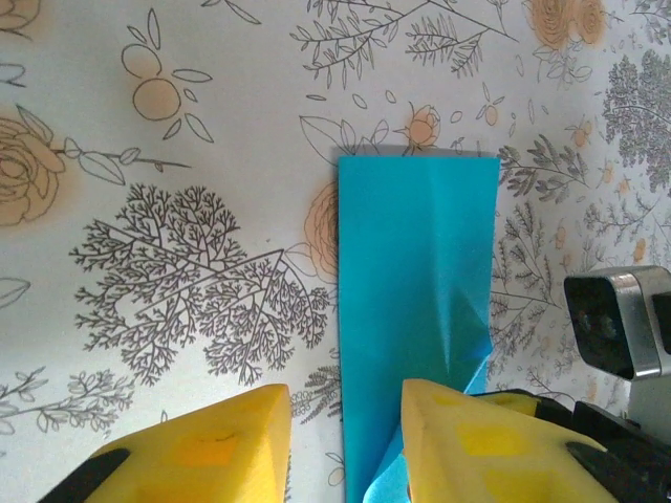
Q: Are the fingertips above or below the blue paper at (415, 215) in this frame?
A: below
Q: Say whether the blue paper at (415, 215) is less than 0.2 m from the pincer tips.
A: yes
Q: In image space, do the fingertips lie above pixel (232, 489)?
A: yes
